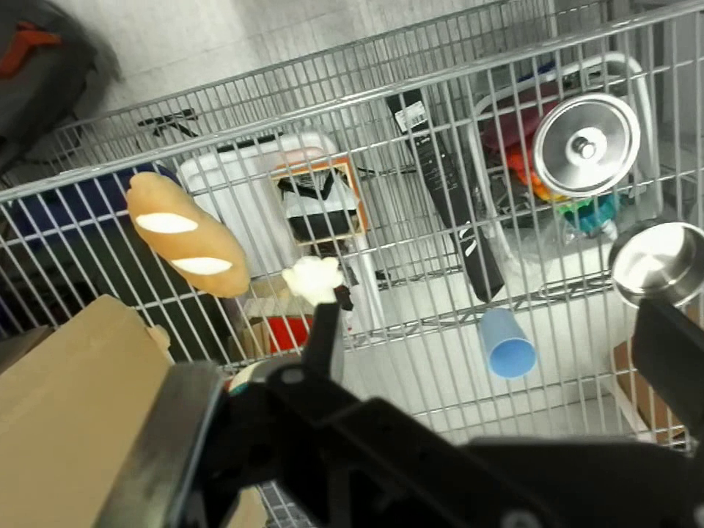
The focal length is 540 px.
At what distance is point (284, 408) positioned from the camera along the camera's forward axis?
4.19 inches

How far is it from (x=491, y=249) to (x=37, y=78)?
85.7 centimetres

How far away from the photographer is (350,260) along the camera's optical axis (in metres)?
1.01

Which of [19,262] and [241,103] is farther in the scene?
[241,103]

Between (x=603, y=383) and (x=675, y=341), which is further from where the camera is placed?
(x=603, y=383)

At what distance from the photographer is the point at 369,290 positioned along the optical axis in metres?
1.04

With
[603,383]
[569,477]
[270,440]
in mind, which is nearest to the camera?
[569,477]

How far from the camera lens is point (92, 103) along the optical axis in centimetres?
117.4

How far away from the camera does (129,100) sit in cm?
117.2

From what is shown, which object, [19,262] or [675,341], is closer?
[675,341]

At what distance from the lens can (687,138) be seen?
2.905 feet

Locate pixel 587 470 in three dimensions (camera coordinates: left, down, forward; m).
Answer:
(-0.039, 0.034, 0.086)

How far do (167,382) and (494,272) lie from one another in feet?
3.19

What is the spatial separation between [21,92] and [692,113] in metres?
1.13

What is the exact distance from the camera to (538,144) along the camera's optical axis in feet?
1.56

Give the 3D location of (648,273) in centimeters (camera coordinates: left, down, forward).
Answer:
(-30.0, 1.0, 52.2)

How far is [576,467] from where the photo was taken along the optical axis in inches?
3.42

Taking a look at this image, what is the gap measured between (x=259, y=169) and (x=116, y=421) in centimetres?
51.8

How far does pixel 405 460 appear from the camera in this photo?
0.08 m

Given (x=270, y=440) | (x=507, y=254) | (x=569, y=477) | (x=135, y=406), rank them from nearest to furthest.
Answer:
(x=569, y=477)
(x=270, y=440)
(x=135, y=406)
(x=507, y=254)

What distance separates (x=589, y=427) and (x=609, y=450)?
1.55 m

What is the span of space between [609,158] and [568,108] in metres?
0.06

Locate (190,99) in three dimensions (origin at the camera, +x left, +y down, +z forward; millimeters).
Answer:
(335, -345, 1160)
